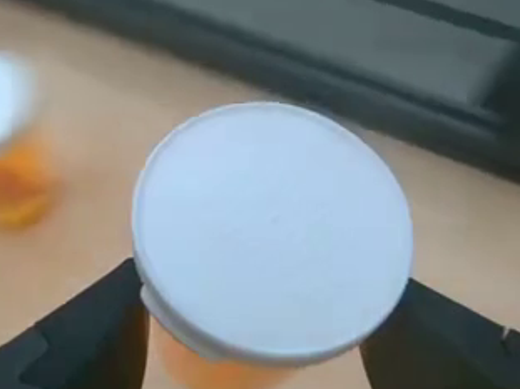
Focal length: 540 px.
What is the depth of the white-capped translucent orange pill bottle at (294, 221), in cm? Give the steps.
Actual size ~ 4.6 cm
Opposite edges: (142, 298), (390, 174)
Apparent size = sqrt((390 - 142)**2 + (298 - 174)**2) = 277 px
Distance from the camera = focal length * actual size / apparent size = 540 * 4.6 / 277 = 9.0 cm
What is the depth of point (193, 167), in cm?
9.0
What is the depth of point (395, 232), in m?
0.087
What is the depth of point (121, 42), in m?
0.302
